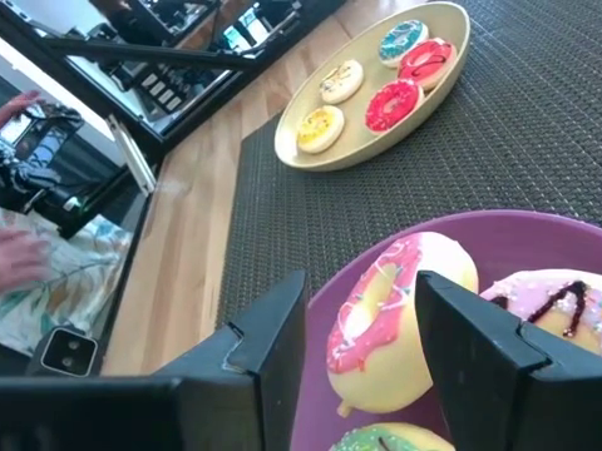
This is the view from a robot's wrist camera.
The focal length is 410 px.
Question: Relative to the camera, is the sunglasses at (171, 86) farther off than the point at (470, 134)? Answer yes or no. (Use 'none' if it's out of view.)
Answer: none

Question: Range to the white-pink donut at (583, 318) in m? A rough figure will do. Number only. (Use 'none' if it's out of view.)
Answer: 0.13

Question: How far from the camera would you say the point at (45, 292) is in m? A rough figure will do. Number only.
Answer: 2.47

